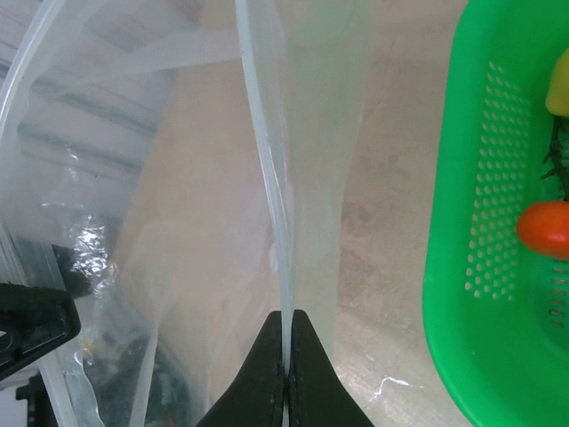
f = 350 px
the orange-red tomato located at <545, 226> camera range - 19.8 cm.
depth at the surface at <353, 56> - 35.1 cm.
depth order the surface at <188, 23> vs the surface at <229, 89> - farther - The surface at <188, 23>.
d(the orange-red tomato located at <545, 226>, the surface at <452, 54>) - 11.1 cm.
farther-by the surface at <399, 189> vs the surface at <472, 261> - 11.4 cm.
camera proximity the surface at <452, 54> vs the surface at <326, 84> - The surface at <452, 54>.
